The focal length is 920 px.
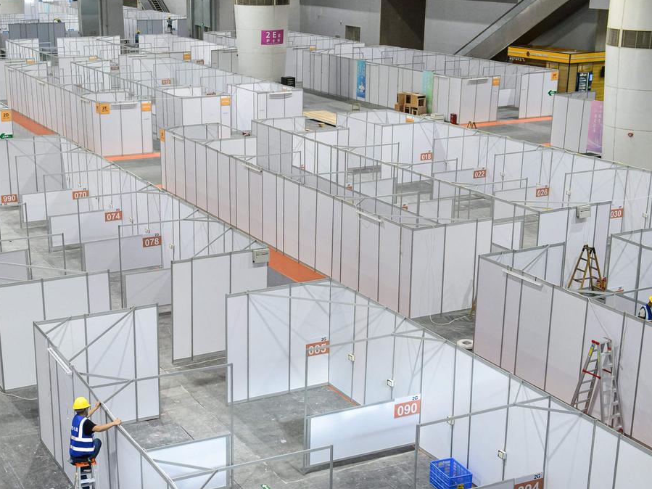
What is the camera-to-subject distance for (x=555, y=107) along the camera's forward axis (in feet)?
130

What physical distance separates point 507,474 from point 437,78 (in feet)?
104

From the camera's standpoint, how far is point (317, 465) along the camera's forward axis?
16385mm

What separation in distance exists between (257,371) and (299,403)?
1083mm

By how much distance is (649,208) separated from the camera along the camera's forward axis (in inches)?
1026

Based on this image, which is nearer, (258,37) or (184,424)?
(184,424)

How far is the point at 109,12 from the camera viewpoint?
6705 centimetres

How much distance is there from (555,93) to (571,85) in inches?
533

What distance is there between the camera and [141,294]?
21353 mm

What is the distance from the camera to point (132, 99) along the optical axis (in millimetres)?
39108

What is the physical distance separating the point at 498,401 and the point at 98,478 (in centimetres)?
668

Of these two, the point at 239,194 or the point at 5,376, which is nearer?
the point at 5,376

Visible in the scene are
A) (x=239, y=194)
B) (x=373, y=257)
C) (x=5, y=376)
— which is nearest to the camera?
(x=5, y=376)

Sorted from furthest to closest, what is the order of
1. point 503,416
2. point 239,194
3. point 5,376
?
point 239,194 > point 5,376 > point 503,416

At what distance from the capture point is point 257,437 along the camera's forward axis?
17.3 m

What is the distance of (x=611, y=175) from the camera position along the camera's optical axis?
27974 millimetres

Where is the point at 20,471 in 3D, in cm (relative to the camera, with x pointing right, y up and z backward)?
(-535, -398, -1585)

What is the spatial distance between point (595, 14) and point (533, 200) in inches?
1184

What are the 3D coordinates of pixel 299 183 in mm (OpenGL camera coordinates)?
(-751, 1688, -25626)

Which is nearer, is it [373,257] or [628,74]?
[373,257]

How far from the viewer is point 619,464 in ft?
44.8

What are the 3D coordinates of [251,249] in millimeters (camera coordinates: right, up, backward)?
(-1649, -104, -20221)

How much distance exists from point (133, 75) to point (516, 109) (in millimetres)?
20775
